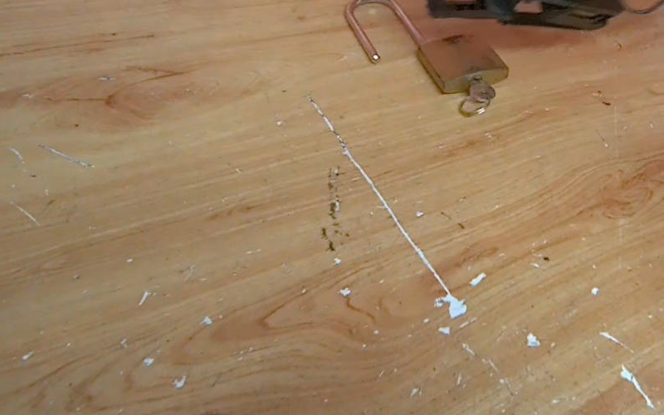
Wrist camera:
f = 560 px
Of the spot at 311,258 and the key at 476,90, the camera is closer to the spot at 311,258.
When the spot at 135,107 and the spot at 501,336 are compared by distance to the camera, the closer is the spot at 501,336.
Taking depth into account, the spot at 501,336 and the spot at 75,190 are twenty-four centimetres apart.
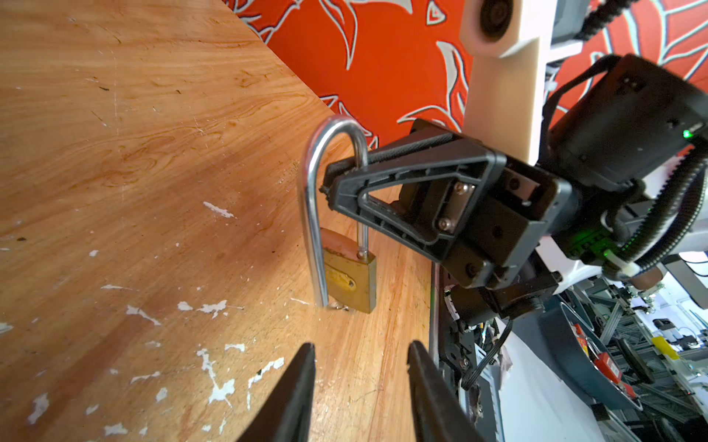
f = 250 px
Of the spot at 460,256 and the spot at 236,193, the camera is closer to the spot at 460,256.
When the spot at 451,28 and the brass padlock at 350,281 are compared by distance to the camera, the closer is the brass padlock at 350,281.
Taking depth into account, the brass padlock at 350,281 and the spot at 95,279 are seventeen centimetres apart.
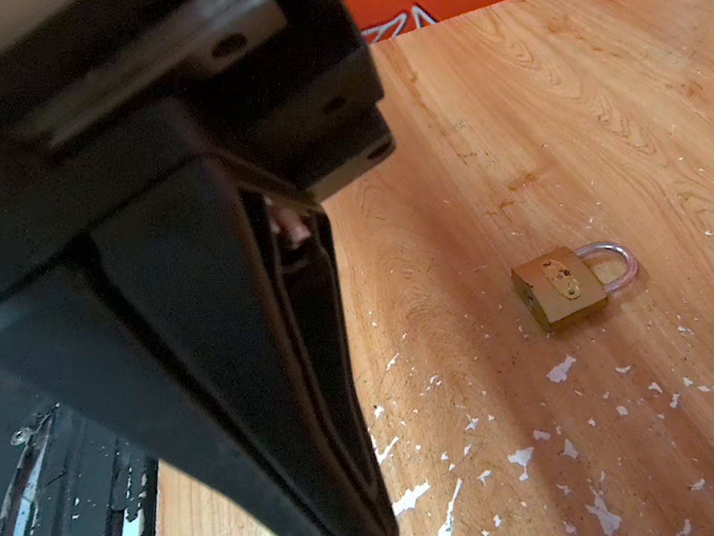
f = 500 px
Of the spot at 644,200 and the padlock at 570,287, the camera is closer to the padlock at 570,287.
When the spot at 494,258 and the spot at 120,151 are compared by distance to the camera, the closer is the spot at 120,151.
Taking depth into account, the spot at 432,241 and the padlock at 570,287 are eleven centimetres apart.
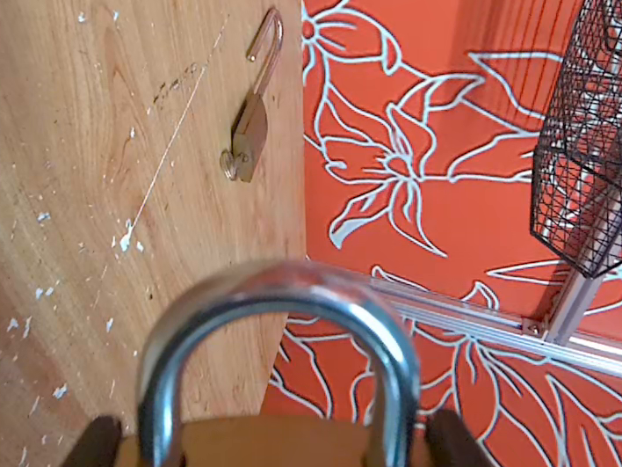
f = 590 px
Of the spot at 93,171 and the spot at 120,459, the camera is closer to the spot at 120,459.
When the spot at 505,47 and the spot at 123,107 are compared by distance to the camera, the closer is the spot at 123,107.
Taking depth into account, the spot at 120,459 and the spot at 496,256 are eighty-five centimetres apart.
